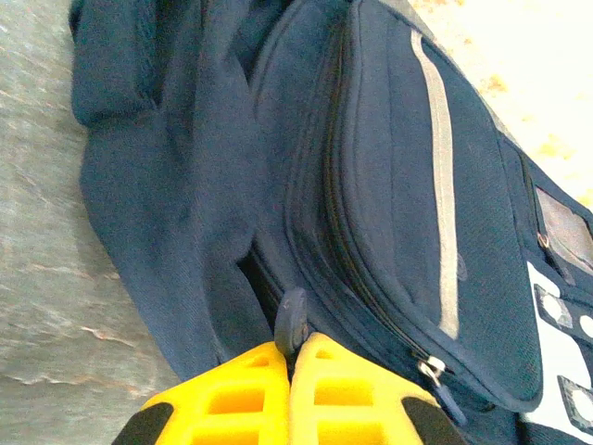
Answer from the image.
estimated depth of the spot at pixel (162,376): 16.9 cm
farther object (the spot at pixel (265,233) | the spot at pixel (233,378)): the spot at pixel (265,233)
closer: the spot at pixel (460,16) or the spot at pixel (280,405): the spot at pixel (280,405)
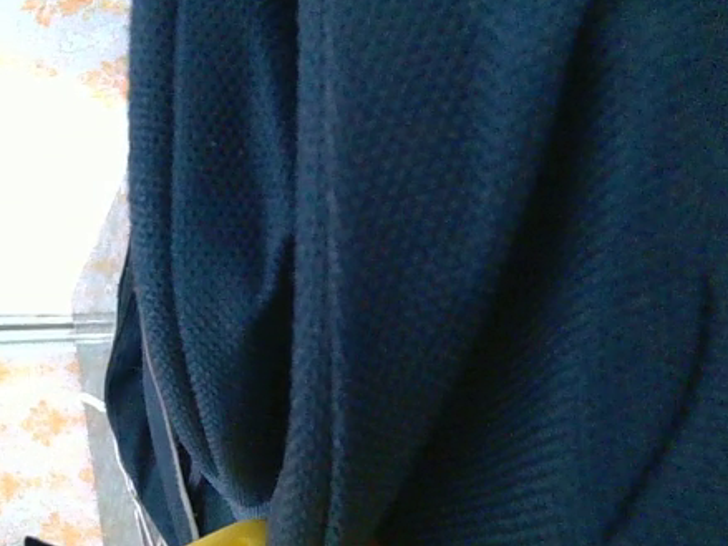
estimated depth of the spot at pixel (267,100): 6.1 cm
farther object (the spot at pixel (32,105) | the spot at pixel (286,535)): the spot at pixel (32,105)
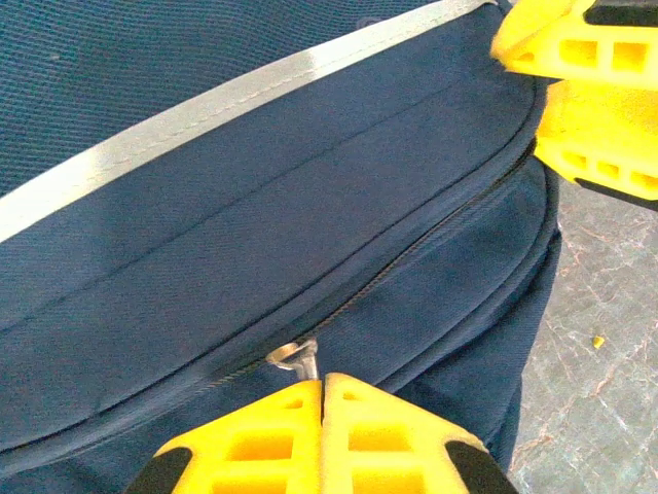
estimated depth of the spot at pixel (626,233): 29.0 cm
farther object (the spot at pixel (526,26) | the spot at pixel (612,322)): the spot at pixel (612,322)
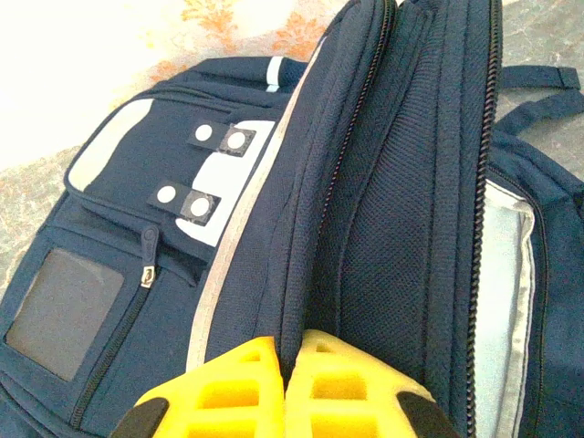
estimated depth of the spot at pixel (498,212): 26.3 cm
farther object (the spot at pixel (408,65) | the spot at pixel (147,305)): the spot at pixel (147,305)
